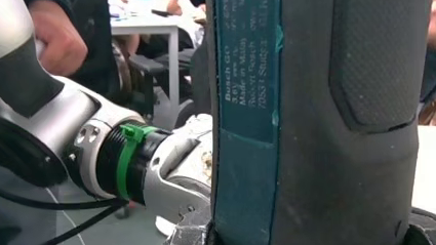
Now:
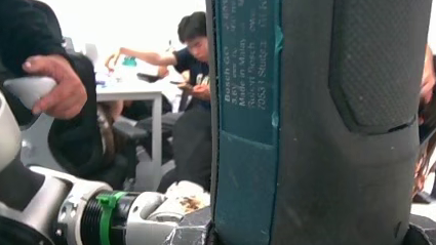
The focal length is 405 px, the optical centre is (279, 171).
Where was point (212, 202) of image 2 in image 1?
on the gripper
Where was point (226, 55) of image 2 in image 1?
on the gripper
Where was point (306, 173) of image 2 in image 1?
moved
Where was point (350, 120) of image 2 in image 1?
on the gripper
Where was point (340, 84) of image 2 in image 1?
on the gripper
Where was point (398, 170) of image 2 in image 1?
on the gripper
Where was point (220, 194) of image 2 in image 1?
on the gripper
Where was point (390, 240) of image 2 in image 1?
on the gripper
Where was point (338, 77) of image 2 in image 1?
on the gripper
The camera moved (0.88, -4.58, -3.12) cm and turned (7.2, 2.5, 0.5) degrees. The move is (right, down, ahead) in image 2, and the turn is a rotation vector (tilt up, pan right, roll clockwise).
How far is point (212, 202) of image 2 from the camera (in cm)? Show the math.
Same point in image 1: it moves with the camera, so can't triangulate
Estimated depth ≈ 7.9 cm
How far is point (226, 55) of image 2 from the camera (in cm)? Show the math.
Same point in image 1: it moves with the camera, so can't triangulate
Estimated depth ≈ 6.4 cm
